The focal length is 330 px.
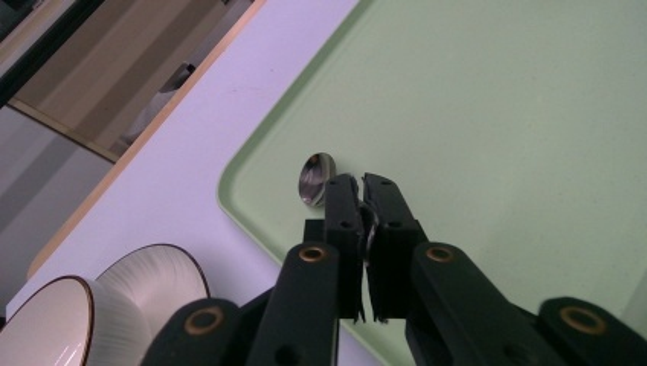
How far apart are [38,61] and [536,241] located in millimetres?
1109

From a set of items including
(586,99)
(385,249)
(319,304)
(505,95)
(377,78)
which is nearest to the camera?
(319,304)

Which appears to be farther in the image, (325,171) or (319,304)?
(325,171)

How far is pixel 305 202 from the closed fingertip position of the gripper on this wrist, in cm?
10.7

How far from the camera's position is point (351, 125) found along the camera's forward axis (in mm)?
244

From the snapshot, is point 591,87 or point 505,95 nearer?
point 591,87

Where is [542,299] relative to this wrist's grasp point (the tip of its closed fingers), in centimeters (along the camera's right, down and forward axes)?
(8.1, 4.1, 2.2)

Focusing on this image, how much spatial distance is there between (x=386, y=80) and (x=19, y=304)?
0.466 meters

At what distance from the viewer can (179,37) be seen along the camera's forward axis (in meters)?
1.320

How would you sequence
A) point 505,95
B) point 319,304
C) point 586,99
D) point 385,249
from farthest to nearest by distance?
point 505,95 → point 586,99 → point 385,249 → point 319,304

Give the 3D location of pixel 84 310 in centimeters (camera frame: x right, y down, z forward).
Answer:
(-15.0, 8.0, 20.6)

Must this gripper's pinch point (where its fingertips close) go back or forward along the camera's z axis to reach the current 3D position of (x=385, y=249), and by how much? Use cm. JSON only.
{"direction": "back", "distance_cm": 3.2}

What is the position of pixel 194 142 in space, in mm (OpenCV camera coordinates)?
(-138, -43, 353)

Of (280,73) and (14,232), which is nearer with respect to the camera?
(280,73)

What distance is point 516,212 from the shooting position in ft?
0.517

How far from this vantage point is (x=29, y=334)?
0.672 feet

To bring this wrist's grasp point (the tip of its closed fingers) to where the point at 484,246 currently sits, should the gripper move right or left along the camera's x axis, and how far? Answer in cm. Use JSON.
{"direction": "right", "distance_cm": 6.7}

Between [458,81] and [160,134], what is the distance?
34.4cm

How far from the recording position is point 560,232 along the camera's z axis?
144 mm

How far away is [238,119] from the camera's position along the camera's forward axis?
331mm

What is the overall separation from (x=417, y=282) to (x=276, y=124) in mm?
240

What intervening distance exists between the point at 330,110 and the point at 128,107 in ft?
4.257

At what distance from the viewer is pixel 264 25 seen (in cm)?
41.2

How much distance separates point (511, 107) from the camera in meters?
0.186

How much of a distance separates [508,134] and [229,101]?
279 mm

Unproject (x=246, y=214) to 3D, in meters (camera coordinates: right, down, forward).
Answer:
(-0.059, 0.024, 0.252)

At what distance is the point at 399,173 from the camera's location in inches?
7.96
